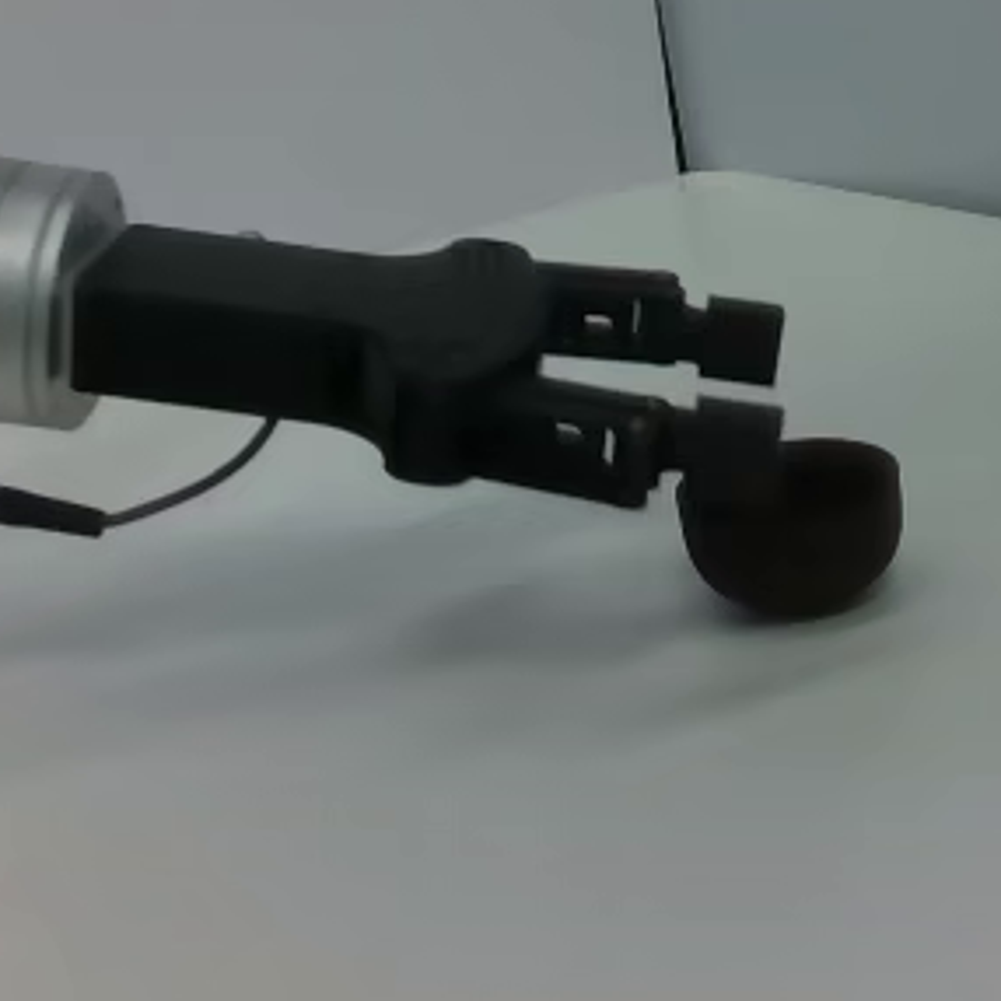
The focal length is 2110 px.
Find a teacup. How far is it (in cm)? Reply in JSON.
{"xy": [796, 526], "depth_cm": 46.4}
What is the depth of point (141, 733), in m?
0.47
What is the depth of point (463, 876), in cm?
38.8
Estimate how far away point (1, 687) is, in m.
0.50
